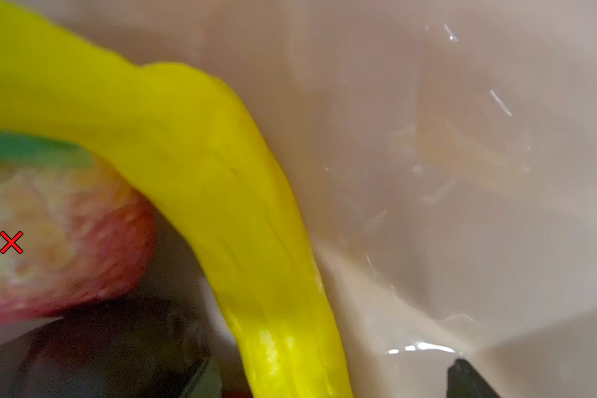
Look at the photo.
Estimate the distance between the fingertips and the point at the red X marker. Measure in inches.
About 3.3 inches
